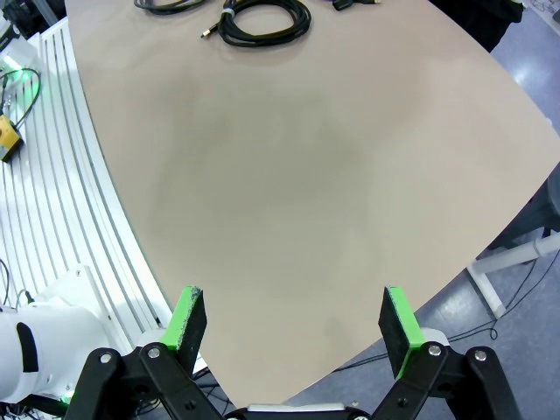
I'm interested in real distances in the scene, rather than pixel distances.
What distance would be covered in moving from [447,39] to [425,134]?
0.215 meters

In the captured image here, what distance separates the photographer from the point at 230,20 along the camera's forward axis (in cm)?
39.5

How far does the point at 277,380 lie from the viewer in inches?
10.89

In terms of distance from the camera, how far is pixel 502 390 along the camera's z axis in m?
0.064

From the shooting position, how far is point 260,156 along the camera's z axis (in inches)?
13.61

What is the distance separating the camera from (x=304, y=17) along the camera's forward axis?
1.306 ft

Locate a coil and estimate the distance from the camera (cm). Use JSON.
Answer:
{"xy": [263, 21], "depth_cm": 41.5}

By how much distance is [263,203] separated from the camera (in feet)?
1.080

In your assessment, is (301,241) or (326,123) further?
(326,123)

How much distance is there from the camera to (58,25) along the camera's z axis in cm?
67.8

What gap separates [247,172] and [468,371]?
11.60 inches

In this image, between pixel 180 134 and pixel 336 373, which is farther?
pixel 336 373

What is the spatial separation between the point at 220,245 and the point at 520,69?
7.615 ft

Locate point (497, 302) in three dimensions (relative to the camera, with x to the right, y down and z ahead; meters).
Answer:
(0.907, 0.364, 1.078)

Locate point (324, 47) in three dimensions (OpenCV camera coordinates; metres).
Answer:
(0.059, -0.235, 0.395)

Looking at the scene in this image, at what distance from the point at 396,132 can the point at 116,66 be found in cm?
41.4

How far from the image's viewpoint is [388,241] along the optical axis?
31.5 centimetres

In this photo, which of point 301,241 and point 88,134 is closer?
point 301,241
